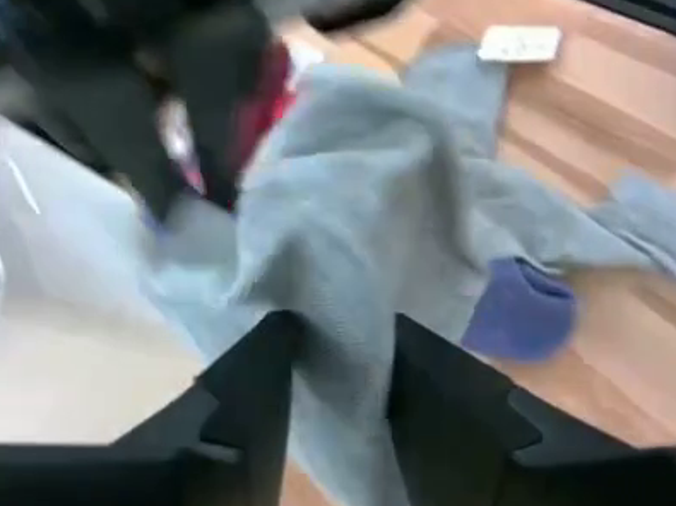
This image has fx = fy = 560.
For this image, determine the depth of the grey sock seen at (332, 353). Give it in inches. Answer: about 3.8 in
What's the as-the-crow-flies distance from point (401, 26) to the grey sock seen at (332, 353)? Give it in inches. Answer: about 16.7 in
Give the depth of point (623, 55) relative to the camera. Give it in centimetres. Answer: about 36.6 cm
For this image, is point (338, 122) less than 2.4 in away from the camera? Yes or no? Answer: no
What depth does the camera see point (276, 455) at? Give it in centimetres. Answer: about 7.6 cm
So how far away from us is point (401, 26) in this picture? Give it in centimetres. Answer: about 46.3 cm
